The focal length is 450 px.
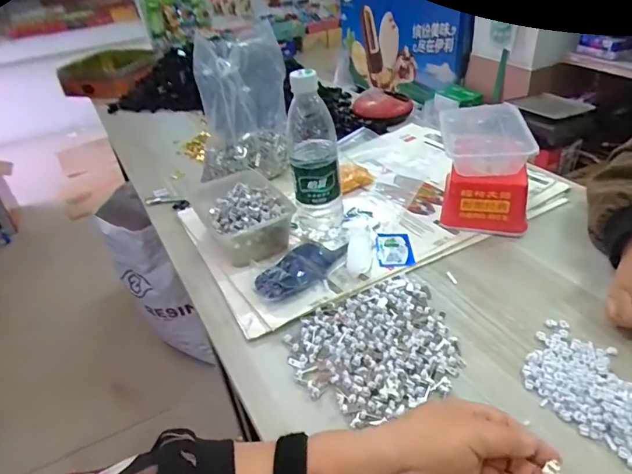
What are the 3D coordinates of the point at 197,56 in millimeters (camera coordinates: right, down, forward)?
(-167, -254, 634)

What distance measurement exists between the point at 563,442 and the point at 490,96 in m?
1.916

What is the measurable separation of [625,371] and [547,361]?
0.231ft

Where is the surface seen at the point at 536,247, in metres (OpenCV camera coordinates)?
(0.291, 0.014, 0.595)

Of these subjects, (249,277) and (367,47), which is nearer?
(249,277)

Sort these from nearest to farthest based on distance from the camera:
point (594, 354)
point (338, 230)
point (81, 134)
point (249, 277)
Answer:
point (594, 354) → point (249, 277) → point (338, 230) → point (81, 134)

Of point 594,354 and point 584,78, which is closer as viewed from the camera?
point 594,354

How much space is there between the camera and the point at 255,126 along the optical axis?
0.721m

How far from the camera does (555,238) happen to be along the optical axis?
0.603 m

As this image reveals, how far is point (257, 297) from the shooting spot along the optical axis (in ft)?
1.759

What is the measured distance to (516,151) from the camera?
588mm

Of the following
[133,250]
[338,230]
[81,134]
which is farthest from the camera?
[81,134]

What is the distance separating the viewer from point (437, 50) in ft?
7.169

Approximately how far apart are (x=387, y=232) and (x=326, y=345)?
21.4 centimetres

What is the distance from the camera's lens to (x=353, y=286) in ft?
1.809

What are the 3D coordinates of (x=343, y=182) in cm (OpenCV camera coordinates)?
(4.4, -8.6, 71.3)

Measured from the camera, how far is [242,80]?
66.7 centimetres

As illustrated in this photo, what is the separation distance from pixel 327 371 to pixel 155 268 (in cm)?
78.1

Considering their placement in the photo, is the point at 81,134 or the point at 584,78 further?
the point at 81,134

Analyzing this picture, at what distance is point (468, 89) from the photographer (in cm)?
212.1

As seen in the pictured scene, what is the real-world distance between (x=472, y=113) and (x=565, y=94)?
151.4 cm

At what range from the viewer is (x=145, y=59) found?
4.185ft

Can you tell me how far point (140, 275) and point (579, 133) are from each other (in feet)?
5.687
